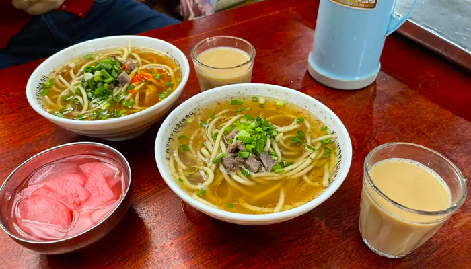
Query: Is the breadth of the glass of milk tea at column 407, row 196 smaller than 5 cm? Answer in JSON.
Result: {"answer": false}
Query: Find the distance between the pink pickled radish slice at column 45, row 211 and the camera. Answer in centimeters. Answer in JSON.
Result: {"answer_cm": 38.5}
Query: Guess how far the glass of milk tea at column 407, row 196 is from the lens. Answer in centimeters. Answer in JSON.
Result: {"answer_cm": 38.2}
Query: Based on this photo, what's the distance between the glass of milk tea at column 407, row 196 and the pink pickled radish slice at column 45, row 211, in centimeters? Answer in JSON.
Result: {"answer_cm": 29.8}
Query: Report the longest visible dimension of the pink pickled radish slice at column 45, row 211. Answer in centimeters. Answer in JSON.
Result: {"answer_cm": 4.5}
